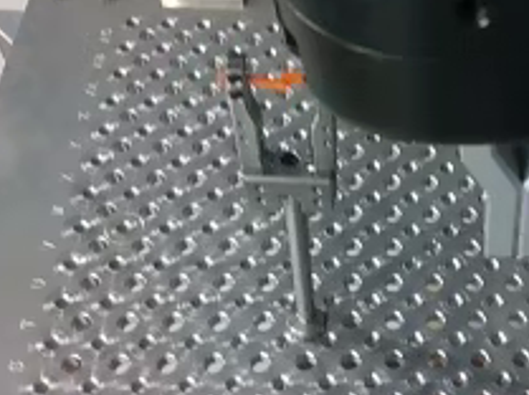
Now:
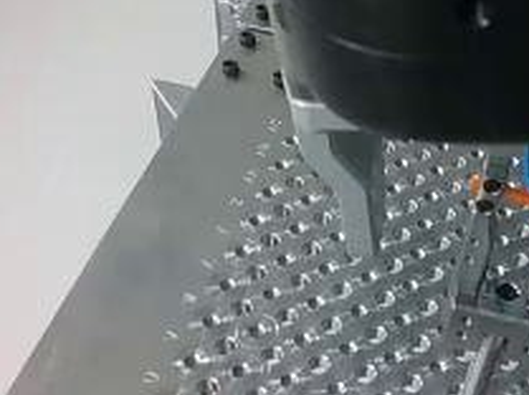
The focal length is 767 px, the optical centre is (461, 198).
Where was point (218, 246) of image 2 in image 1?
[73, 159]
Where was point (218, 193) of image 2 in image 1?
[64, 110]
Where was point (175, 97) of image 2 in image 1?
[7, 23]
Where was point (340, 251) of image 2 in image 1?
[188, 144]
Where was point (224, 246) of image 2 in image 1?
[78, 158]
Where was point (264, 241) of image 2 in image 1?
[116, 147]
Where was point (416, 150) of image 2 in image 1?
[248, 38]
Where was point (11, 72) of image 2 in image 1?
out of view
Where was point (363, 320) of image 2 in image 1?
[218, 201]
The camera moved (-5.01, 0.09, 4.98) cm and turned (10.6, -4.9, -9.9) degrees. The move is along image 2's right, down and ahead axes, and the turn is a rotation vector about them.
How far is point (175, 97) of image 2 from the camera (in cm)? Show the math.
In image 1: (7, 23)
Lens distortion: small
Without the rotation = (7, 23) rotated by (-10.6, 4.9, 9.9) degrees = (126, 108)
Shift in x = 126 - 175 = -49 px
Pixels from centre = 126 - 461 = -335 px
Depth = (focal length * move right - pixels from centre * move ahead) / shift = (767 * (-5.01) - (-335) * 4.98) / (-49) = (-3842.67 - (-1668.3)) / (-49) = -2174.37 / (-49) = 44.4 cm
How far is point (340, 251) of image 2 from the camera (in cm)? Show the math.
In image 1: (188, 144)
Lens distortion: small
Without the rotation = (188, 144) rotated by (-10.6, 4.9, 9.9) degrees = (261, 246)
Shift in x = 261 - 340 = -79 px
Pixels from centre = 261 - 461 = -200 px
Depth = (focal length * move right - pixels from centre * move ahead) / shift = (767 * (-5.01) - (-200) * 4.98) / (-79) = (-3842.67 - (-996)) / (-79) = -2846.67 / (-79) = 36.0 cm
